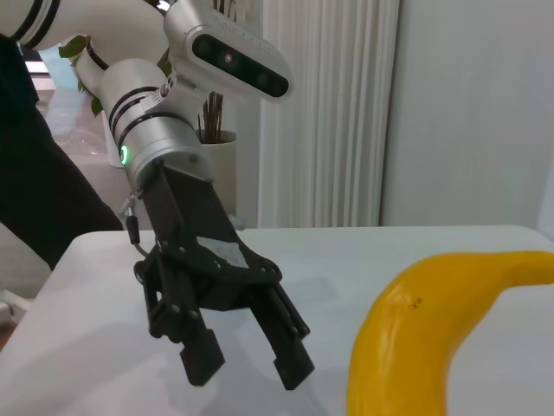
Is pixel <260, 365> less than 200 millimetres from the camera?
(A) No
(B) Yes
(A) No
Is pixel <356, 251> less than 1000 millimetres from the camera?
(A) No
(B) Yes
(B) Yes
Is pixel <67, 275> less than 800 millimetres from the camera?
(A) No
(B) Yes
(B) Yes
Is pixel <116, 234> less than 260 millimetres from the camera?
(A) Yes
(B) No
(B) No
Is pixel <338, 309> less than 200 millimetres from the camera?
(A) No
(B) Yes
(A) No
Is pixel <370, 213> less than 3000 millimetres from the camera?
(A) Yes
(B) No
(A) Yes
